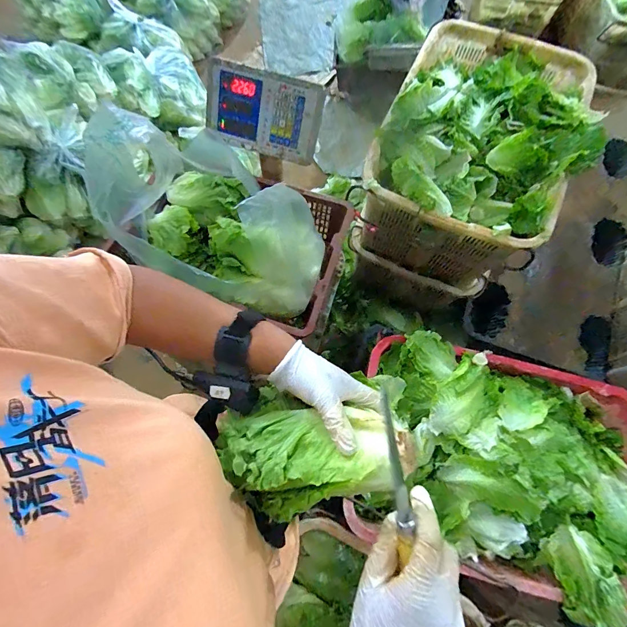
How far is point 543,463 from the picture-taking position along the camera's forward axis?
67.0cm

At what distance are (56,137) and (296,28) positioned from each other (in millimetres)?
1644

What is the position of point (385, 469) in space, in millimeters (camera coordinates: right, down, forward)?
(63, 136, 288)

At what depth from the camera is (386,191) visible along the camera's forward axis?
80.5 centimetres

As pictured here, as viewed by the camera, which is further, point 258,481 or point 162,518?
point 258,481

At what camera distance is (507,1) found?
1.662 meters

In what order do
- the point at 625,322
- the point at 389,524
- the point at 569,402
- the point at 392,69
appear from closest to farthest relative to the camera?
1. the point at 389,524
2. the point at 569,402
3. the point at 625,322
4. the point at 392,69

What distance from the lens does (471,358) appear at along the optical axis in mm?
821

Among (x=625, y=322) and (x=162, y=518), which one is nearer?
(x=162, y=518)

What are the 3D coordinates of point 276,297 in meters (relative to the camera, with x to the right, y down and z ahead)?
(-0.075, -0.031, 0.656)

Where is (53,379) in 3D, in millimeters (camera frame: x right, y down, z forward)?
(-162, 41, 205)

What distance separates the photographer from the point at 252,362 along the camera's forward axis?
0.343 m

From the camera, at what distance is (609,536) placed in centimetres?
70.1

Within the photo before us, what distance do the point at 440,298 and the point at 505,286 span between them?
273mm

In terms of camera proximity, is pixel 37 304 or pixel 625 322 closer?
pixel 37 304

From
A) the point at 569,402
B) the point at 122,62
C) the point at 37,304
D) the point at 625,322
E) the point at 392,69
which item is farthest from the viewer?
the point at 392,69

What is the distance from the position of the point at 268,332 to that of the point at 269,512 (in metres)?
0.182

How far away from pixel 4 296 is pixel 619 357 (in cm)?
150.8

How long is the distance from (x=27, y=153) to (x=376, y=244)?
3.757 feet

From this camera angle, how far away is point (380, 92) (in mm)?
1713

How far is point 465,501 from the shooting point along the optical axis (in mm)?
695

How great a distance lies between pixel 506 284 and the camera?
126.4cm

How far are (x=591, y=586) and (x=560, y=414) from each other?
34.9 cm
